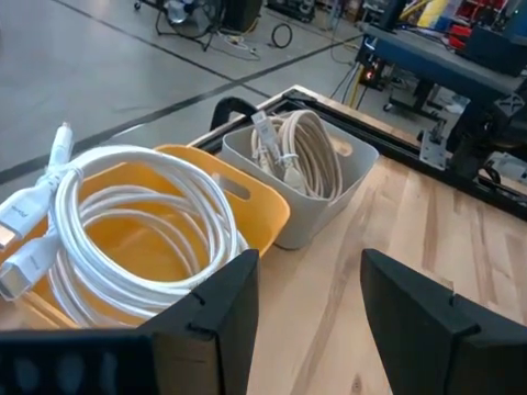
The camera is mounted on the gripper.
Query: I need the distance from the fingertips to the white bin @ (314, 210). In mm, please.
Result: 274 millimeters
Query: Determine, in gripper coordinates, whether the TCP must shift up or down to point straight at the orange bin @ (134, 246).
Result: down
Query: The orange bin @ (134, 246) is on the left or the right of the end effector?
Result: left
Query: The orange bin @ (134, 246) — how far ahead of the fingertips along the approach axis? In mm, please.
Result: 217 millimeters
